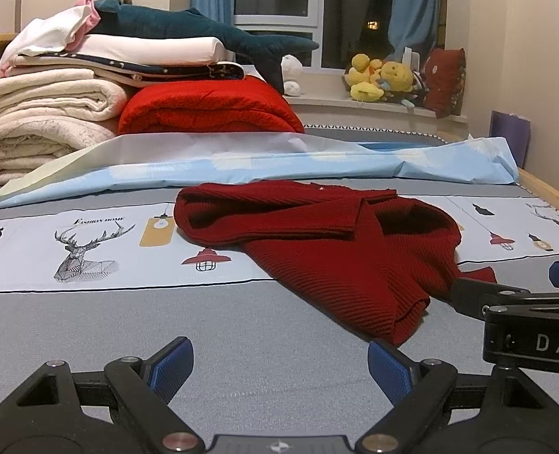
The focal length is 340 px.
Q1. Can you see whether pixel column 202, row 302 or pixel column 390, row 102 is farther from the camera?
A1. pixel column 390, row 102

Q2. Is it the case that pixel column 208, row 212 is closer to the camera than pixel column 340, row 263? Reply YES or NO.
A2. NO.

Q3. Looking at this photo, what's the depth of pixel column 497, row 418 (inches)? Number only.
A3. 2

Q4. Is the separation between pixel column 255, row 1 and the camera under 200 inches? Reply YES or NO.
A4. YES.

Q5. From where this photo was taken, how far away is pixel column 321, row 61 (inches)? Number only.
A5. 87

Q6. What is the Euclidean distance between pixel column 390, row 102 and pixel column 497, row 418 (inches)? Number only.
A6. 69

